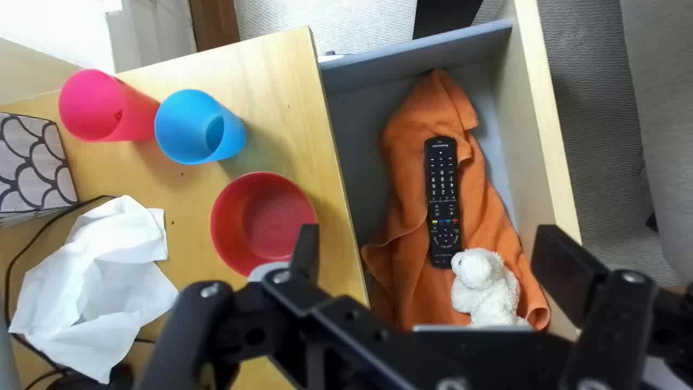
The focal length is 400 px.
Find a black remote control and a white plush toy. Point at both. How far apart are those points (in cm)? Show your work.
Black remote control: pixel (443, 200), depth ≈ 64.5 cm
White plush toy: pixel (485, 289), depth ≈ 58.9 cm
Difference in the image plane ≈ 14.1 cm
Depth difference = 64.5 - 58.9 = 5.6 cm
Total distance = √(difference in the image plane² + depth difference²) = √(14.1² + 5.6²) = 15.2 cm
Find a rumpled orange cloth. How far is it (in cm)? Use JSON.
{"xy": [405, 189], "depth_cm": 64.6}
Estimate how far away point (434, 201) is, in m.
0.646
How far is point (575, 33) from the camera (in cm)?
112.4
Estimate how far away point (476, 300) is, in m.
0.598
